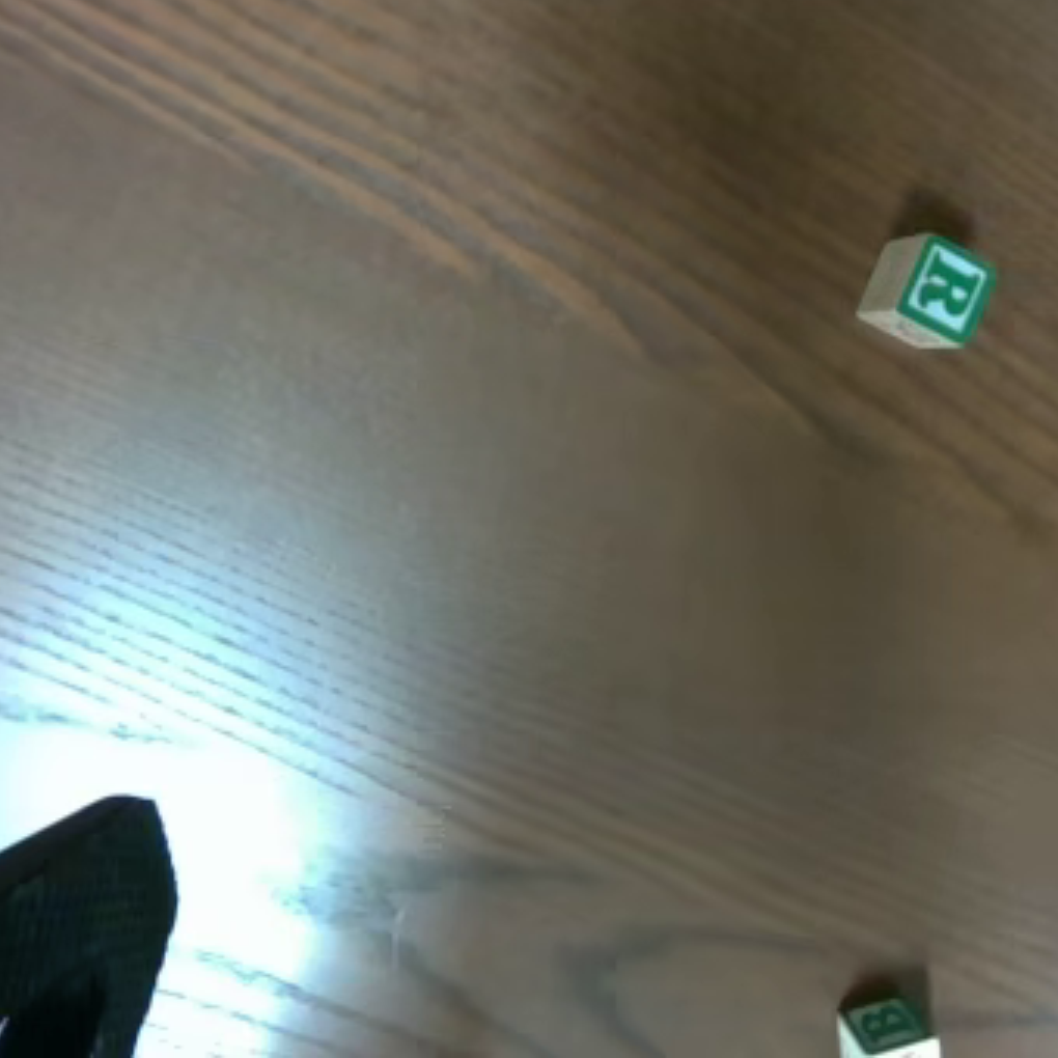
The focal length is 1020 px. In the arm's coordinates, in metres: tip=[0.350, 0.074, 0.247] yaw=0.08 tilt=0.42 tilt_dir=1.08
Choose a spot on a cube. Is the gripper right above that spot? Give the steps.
Cube: pixel (931, 284)
Spot straight below the gripper: (440, 519)
Gap right in the picture ≈ 0.161 m
Gap up in the picture ≈ 0.081 m
Picture right, in the arm's axes = (cos(yaw), sin(yaw)) = (cos(0.08), sin(0.08)) = (0.997, 0.080)
Picture up, in the arm's axes = (-sin(yaw), cos(yaw)) = (-0.080, 0.997)
Move = gap right × picture right + gap up × picture up = 0.161 × (0.997, 0.080) + 0.081 × (-0.080, 0.997) = (0.154, 0.094) m
Target = tip + move = (0.350, 0.074) + (0.154, 0.094) = (0.504, 0.168) m
Length of the move = √(0.154² + 0.094²) = 0.180 m
Lined up (within 0.02 m)? 0.180 ≥ 0.02, so no
